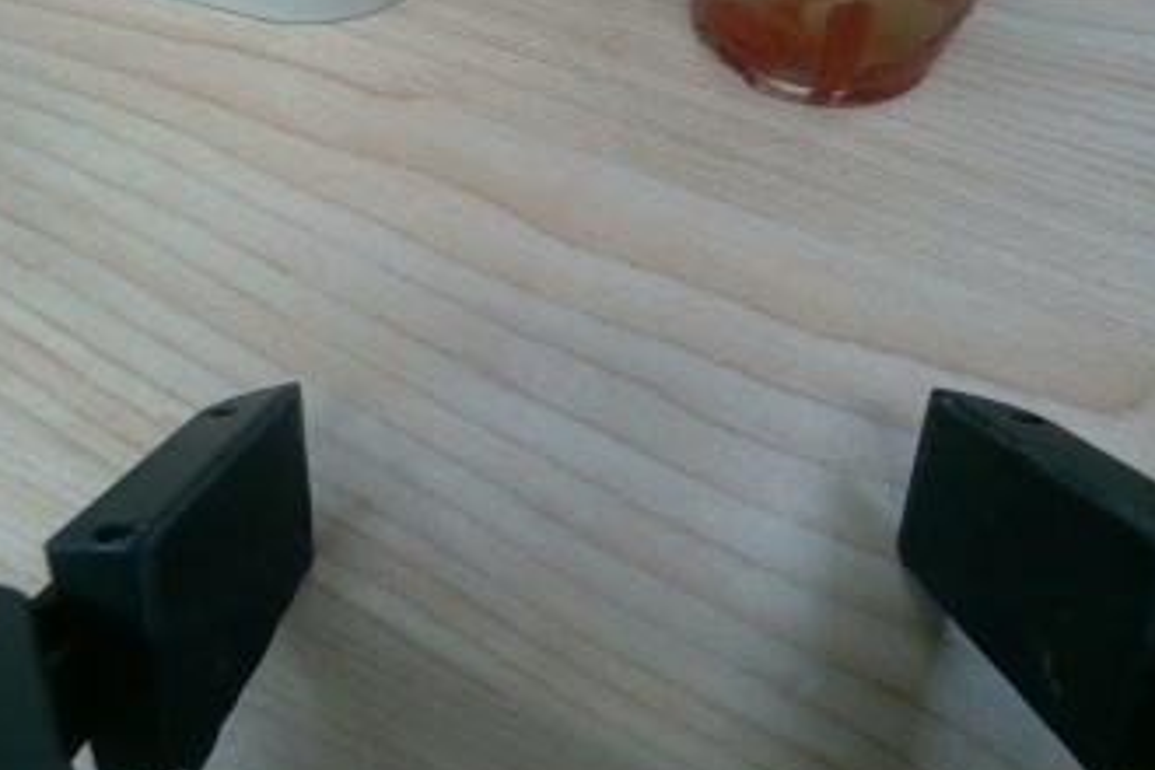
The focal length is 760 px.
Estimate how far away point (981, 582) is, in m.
0.078
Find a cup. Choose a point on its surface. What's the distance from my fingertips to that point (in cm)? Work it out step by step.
Where the fingertips would meet: pixel (591, 442), depth ≈ 11.2 cm
Cup: pixel (834, 40), depth ≈ 12.7 cm
Forward = object depth - fingertip depth = 12.7 - 11.2 = 1.5 cm
Right of the fingertips ≈ 4.2 cm
Down from the fingertips ≈ -6.7 cm
Distance = √(forward² + right² + down²) = √(1.5² + 4.2² + (-6.7)²) = 8.0 cm
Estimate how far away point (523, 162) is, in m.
0.134
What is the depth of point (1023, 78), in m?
0.143
